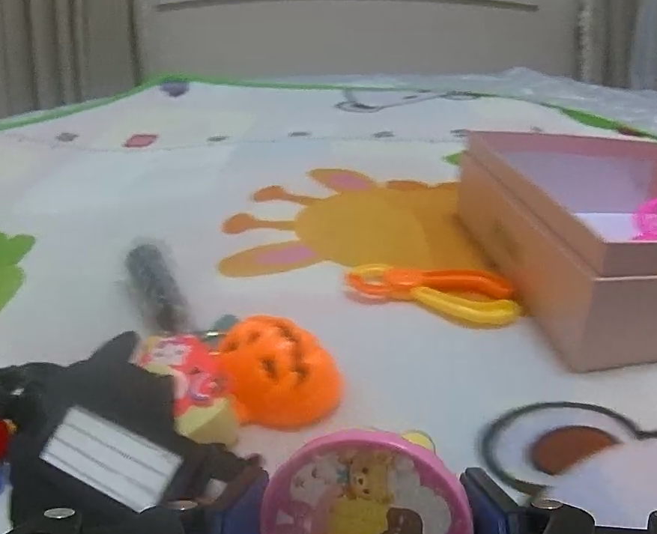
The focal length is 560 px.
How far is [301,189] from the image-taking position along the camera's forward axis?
1.440 ft

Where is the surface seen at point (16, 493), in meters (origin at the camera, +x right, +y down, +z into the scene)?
(-0.117, 0.078, 0.171)

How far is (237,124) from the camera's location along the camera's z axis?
2.388 feet

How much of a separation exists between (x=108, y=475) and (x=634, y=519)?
0.186 meters

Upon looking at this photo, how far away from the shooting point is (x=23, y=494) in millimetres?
170

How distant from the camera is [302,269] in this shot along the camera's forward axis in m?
0.336

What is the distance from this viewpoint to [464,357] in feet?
0.831

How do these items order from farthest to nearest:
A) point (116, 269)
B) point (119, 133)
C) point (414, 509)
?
point (119, 133)
point (116, 269)
point (414, 509)

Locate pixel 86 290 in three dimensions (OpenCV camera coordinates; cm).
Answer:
(-15.0, 1.1, 32.6)

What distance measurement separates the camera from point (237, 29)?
1921 millimetres

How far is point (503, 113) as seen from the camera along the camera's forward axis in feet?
2.447

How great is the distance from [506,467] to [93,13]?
1.979 metres

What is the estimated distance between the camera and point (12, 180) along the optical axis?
50.9cm

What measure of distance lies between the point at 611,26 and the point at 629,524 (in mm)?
2320

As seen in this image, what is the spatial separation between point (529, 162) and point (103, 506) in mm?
360

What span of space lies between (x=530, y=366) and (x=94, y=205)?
0.382 meters

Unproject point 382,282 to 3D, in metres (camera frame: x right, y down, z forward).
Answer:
(0.029, 0.008, 0.306)

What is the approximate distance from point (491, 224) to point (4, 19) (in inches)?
77.56

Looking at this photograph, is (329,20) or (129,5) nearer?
(129,5)

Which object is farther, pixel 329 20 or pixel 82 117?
pixel 329 20

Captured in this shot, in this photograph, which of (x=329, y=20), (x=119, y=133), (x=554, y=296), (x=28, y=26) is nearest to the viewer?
(x=554, y=296)

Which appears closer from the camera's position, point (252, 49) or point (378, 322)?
point (378, 322)

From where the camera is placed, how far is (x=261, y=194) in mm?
438
